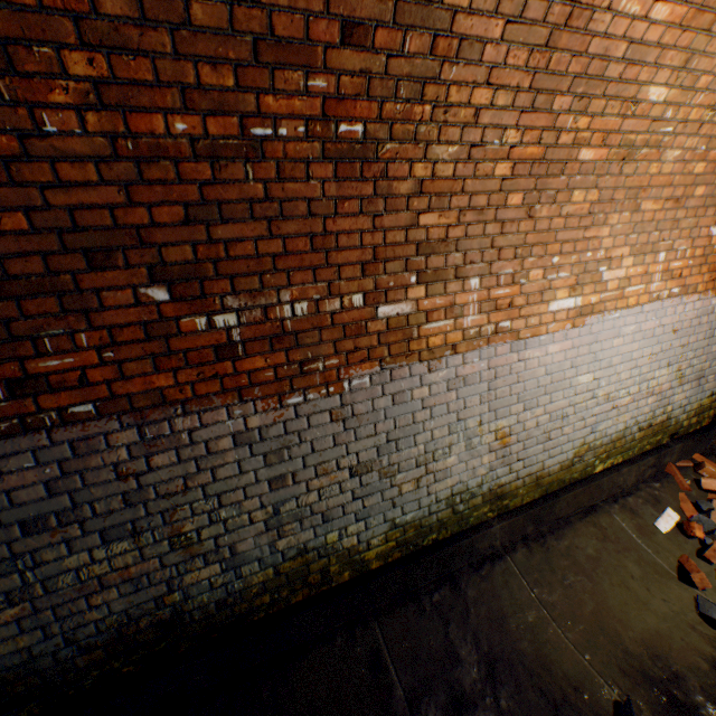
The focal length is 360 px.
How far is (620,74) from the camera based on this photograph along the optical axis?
2240mm

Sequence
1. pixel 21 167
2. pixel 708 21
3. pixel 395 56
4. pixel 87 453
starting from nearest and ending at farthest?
pixel 21 167 < pixel 395 56 < pixel 87 453 < pixel 708 21

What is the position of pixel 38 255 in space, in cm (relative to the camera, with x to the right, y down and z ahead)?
(-144, -46, 161)

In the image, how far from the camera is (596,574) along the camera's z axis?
3.01 metres

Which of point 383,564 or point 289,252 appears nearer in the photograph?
point 289,252

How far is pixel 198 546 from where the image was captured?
2.24 m

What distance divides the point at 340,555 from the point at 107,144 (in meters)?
2.79

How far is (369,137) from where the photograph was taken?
1915 mm

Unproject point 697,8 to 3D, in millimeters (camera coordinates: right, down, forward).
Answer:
(1986, -2045, 2094)

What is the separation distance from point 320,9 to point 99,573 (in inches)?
120

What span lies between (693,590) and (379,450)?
284 centimetres

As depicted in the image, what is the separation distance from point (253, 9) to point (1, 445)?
7.48 ft

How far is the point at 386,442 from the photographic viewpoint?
2627mm

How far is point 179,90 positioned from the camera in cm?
151

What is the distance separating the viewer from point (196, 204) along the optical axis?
1766 mm

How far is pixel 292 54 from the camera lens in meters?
1.57

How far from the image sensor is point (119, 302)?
5.89ft

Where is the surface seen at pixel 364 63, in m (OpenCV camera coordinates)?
(0.03, -1.40, 1.69)

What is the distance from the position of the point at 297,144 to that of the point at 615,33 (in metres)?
1.95

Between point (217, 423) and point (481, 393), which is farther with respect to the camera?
point (481, 393)

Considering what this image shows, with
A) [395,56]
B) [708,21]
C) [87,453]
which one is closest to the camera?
[395,56]

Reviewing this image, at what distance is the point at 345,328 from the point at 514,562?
2480mm

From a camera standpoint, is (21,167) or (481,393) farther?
(481,393)
